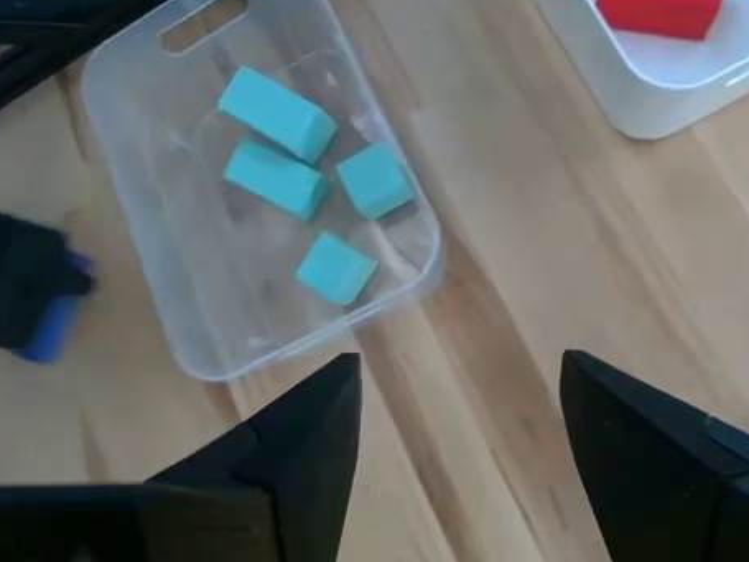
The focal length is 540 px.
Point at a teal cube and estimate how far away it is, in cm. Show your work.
Pixel: (334, 271)
Opposite edges: (309, 254), (363, 288)
Apparent span = √((363 − 309)² + (288 − 254)²) = 64 px
Real span ≈ 3.6 cm
Distance from the camera = focal length × real span / apparent span = 540 × 3.6 / 64 = 30.4 cm
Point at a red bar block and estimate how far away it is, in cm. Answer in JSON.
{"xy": [660, 17], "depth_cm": 28.5}
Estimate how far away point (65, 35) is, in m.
0.366
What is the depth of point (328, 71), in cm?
34.5
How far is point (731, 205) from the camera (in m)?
0.284
